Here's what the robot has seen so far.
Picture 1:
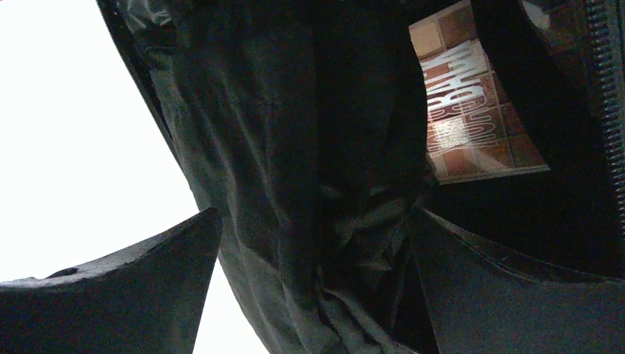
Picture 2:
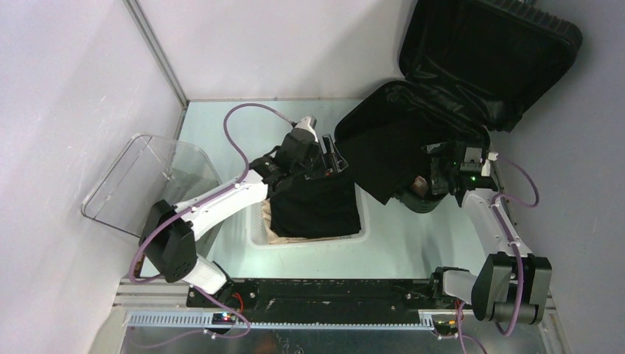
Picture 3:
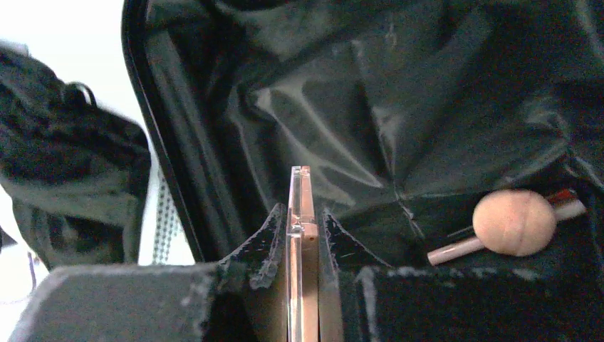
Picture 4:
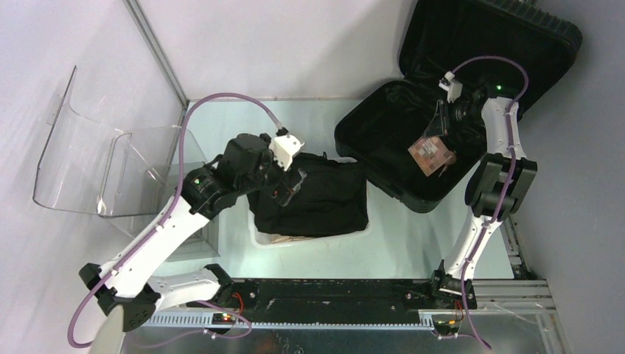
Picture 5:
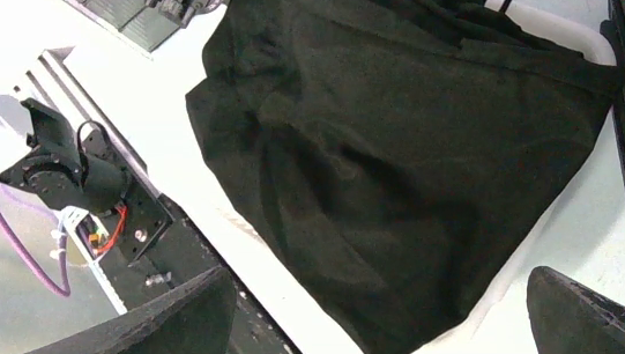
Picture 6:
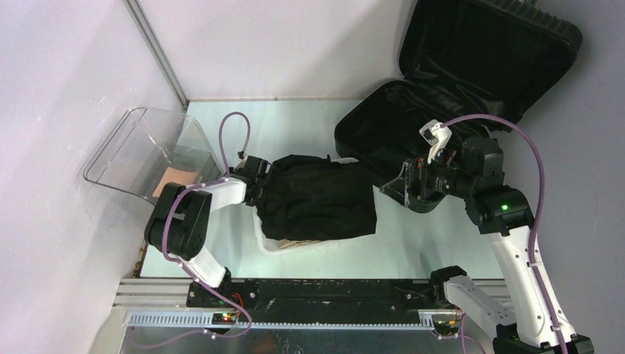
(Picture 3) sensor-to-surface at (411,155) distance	27 centimetres
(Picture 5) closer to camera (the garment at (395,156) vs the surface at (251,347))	The garment at (395,156)
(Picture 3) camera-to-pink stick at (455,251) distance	29 centimetres
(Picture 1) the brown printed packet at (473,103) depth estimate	18 centimetres
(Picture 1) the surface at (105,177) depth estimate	50 centimetres
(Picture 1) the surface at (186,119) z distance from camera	17 centimetres
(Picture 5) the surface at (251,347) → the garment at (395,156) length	27 centimetres
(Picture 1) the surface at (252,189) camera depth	14 centimetres
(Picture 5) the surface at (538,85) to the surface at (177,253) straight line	44 centimetres
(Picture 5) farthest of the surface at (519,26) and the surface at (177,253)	The surface at (177,253)
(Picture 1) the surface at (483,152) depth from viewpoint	19 centimetres
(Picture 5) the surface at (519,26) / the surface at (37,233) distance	65 centimetres
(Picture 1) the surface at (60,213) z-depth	48 centimetres
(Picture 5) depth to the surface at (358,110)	35 centimetres
